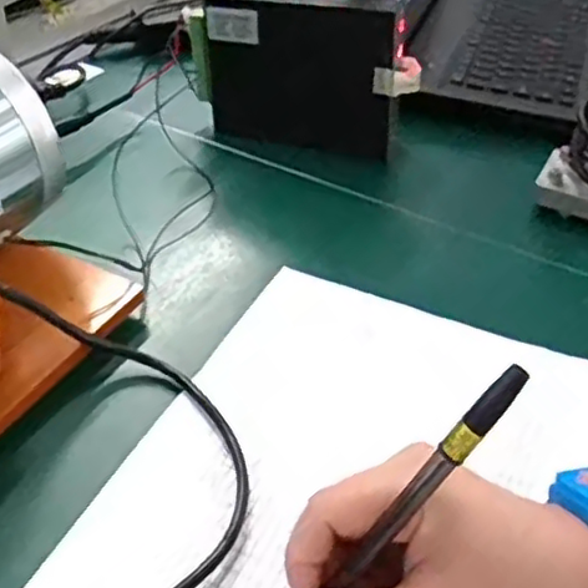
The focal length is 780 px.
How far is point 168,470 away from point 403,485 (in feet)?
0.469

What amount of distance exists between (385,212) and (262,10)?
0.178 m

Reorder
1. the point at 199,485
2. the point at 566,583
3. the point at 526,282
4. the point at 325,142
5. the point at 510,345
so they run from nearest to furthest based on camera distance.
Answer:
1. the point at 566,583
2. the point at 199,485
3. the point at 510,345
4. the point at 526,282
5. the point at 325,142

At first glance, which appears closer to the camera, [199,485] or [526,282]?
[199,485]

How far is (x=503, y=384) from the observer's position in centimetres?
26.2

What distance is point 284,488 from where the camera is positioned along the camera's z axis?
379mm

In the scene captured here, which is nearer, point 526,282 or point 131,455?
point 131,455

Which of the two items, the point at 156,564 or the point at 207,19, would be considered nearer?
the point at 156,564

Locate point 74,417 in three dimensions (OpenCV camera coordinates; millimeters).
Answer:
(-118, 67, 419)

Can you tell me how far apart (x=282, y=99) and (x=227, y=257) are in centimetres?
16.9

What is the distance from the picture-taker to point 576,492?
12.76 inches

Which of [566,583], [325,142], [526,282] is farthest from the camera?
[325,142]

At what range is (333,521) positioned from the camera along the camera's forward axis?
0.298 meters

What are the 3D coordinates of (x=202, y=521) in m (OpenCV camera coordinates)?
(-0.043, 0.106, 0.366)

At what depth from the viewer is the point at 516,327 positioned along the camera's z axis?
60.1 centimetres

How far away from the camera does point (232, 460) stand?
1.275 ft

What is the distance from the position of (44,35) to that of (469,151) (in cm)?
163.3

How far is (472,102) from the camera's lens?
0.673 meters

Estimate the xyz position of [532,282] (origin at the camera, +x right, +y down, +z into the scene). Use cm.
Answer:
(17.1, -0.9, 56.0)

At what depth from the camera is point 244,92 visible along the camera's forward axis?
0.632 meters

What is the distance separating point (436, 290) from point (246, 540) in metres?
0.319

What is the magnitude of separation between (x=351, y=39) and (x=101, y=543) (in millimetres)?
397

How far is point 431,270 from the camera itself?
0.615m
